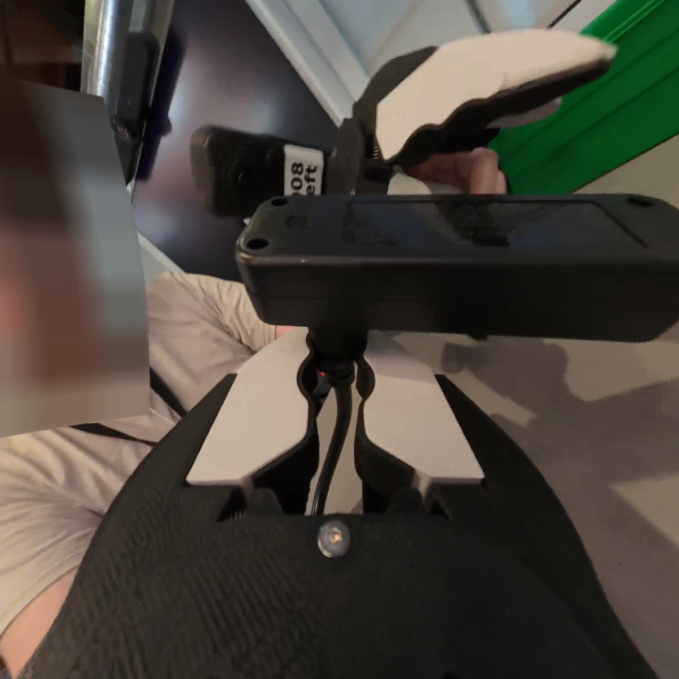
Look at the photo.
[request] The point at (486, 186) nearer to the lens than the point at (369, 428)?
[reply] no
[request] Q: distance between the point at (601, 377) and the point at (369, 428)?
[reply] 158mm or so.
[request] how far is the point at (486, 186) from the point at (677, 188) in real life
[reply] approx 179mm
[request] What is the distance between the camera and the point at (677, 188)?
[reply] About 211mm from the camera.
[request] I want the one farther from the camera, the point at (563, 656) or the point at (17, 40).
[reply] The point at (17, 40) is farther.
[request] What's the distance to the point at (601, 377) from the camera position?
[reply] 156mm or so.
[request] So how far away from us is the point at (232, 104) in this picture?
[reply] Its depth is about 1301mm.
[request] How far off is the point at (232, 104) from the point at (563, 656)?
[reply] It comes to 1764mm.
